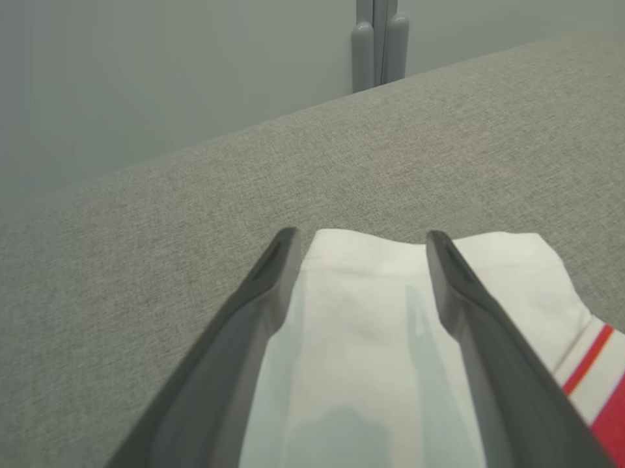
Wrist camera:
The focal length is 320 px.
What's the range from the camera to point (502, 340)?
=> 6.5cm.
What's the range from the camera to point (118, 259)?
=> 17.0cm.
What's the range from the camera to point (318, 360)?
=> 13.0cm.
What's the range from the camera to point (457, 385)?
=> 11.6cm.
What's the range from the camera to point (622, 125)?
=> 17.7cm.
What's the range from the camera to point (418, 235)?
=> 15.3cm.
